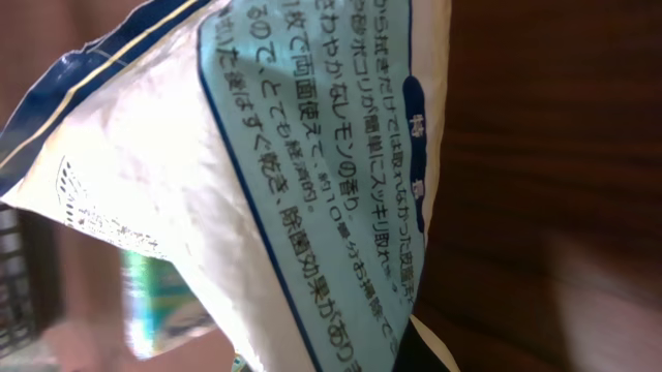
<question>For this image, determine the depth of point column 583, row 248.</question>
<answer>92 mm.</answer>
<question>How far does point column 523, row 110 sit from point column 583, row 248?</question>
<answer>42 mm.</answer>
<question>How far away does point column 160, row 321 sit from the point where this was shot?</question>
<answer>181 mm.</answer>
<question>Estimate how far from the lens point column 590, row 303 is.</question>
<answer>92 mm.</answer>
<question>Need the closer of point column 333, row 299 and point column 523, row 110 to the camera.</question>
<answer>Point column 333, row 299.</answer>
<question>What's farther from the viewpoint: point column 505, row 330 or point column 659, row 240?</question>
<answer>Point column 505, row 330.</answer>
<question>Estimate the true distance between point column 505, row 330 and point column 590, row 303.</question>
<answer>26 mm.</answer>
